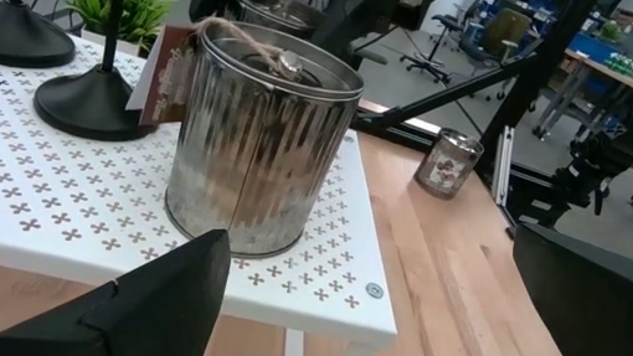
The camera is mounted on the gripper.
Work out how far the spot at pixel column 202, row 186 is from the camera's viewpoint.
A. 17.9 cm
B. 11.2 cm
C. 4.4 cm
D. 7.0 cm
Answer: A
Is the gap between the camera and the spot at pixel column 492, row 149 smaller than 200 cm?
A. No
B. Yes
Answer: B
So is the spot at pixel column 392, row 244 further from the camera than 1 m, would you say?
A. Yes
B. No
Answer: B
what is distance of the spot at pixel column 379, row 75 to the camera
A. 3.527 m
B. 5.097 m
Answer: A
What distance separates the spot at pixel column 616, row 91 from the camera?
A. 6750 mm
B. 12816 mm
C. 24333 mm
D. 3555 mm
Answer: D
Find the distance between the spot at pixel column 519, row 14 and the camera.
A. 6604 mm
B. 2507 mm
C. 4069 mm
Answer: C
